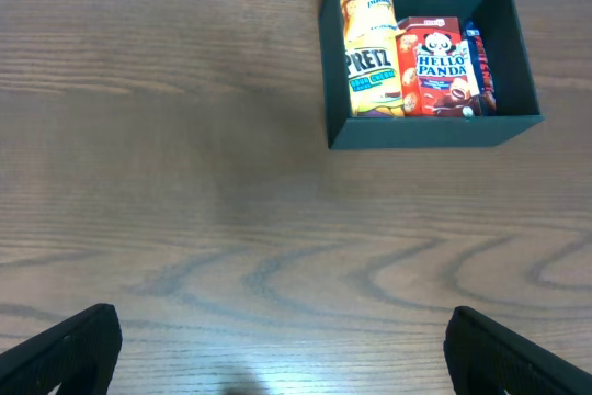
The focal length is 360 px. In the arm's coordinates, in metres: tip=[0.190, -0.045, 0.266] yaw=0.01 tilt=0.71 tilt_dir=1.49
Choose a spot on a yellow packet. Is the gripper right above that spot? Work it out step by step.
Yellow packet: at (371, 31)
Spot straight below the gripper: (256, 297)
Gap right in the image ~ 0.118 m
Gap up in the image ~ 0.287 m
Image right, in the arm's axes = (cos(yaw), sin(yaw)) = (cos(0.01), sin(0.01)) = (1.000, 0.010)
Image up, in the arm's axes = (-sin(yaw), cos(yaw)) = (-0.010, 1.000)
Move = gap right * image right + gap up * image up = 0.118 * (1.000, 0.010) + 0.287 * (-0.010, 1.000) = (0.115, 0.288) m
Target = tip + move = (0.190, -0.045) + (0.115, 0.288) = (0.305, 0.243) m
Length of the move = sqrt(0.115**2 + 0.288**2) = 0.310 m
Lined up (within 0.02 m)? 0.310 >= 0.02, so no
